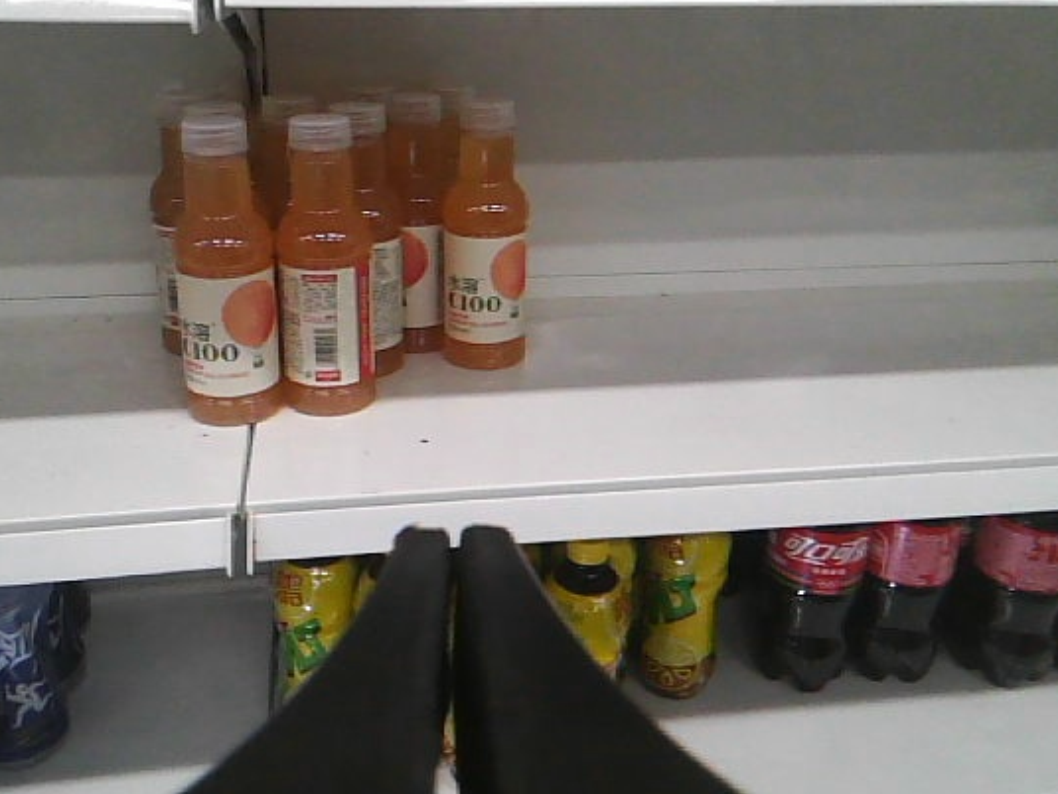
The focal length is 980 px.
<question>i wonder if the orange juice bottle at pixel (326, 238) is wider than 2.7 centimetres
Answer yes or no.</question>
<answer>Yes.</answer>
